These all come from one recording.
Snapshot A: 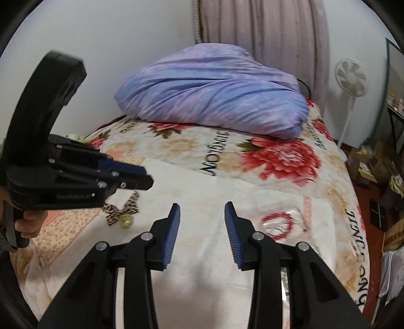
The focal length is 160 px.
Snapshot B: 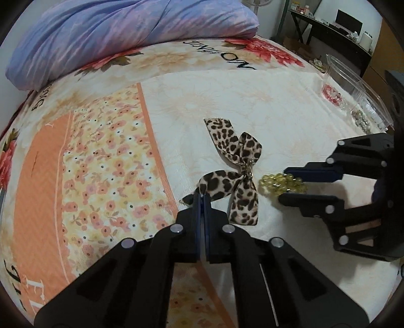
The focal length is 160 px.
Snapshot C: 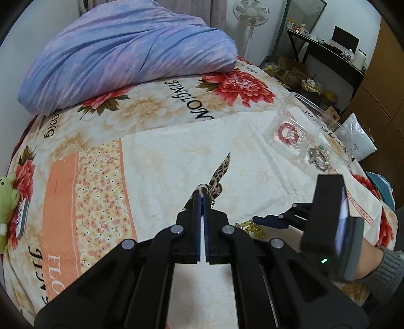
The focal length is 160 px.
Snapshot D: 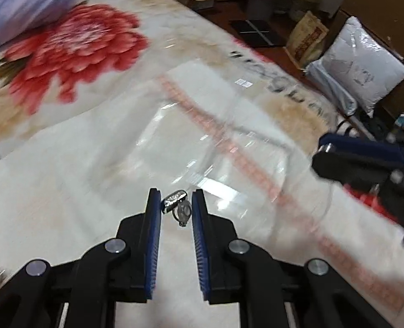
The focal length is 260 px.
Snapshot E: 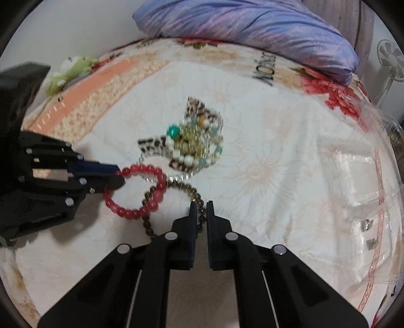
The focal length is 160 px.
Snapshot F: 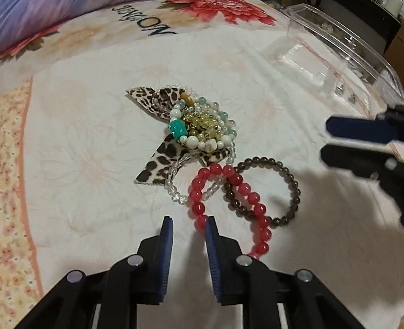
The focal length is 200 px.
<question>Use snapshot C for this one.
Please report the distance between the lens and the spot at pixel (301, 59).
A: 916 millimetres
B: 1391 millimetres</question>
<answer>B</answer>
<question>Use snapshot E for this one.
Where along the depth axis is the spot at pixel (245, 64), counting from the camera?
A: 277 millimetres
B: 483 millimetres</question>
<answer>A</answer>
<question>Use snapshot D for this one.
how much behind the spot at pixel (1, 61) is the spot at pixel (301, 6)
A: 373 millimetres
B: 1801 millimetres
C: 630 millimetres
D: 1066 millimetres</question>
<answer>D</answer>
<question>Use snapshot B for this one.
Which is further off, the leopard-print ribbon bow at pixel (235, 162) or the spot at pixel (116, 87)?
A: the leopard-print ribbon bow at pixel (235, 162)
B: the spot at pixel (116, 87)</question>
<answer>B</answer>
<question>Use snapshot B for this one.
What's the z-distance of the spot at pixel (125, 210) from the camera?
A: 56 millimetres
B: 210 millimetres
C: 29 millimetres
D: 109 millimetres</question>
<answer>D</answer>
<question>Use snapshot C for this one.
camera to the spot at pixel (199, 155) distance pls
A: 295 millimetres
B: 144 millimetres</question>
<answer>A</answer>
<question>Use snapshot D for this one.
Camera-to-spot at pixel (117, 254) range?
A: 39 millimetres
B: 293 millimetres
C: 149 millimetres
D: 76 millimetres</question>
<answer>D</answer>
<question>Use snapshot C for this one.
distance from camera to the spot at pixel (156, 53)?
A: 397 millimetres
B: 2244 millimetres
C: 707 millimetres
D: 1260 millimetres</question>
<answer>A</answer>
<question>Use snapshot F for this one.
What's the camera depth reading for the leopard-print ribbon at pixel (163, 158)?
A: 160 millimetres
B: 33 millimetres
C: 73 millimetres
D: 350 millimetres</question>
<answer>A</answer>
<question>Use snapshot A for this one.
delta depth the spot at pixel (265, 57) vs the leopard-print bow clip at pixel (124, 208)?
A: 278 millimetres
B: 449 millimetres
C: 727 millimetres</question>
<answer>C</answer>
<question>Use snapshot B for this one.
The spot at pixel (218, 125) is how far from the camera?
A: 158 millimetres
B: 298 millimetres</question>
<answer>A</answer>
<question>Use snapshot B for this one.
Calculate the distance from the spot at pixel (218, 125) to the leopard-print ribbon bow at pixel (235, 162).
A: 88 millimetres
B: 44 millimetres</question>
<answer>B</answer>
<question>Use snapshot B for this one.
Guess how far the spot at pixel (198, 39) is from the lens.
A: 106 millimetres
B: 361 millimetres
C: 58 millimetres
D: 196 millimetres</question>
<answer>B</answer>
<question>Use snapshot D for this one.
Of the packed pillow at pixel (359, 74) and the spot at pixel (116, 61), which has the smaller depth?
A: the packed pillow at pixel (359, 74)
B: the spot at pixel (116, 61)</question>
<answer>B</answer>
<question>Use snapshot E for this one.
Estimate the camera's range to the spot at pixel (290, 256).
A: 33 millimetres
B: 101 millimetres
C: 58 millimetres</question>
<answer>C</answer>
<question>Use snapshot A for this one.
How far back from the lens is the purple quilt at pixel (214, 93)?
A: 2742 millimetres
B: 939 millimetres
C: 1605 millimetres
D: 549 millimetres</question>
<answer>D</answer>
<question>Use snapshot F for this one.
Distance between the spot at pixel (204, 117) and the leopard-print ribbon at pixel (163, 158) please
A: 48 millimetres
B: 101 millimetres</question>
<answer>A</answer>
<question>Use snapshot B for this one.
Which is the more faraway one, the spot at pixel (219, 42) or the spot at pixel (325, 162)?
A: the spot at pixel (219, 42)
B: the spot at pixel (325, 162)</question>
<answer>A</answer>
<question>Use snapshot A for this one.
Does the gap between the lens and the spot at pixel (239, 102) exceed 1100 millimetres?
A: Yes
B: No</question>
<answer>B</answer>
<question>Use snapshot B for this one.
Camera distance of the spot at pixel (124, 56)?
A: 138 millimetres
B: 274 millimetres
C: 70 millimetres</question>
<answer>B</answer>
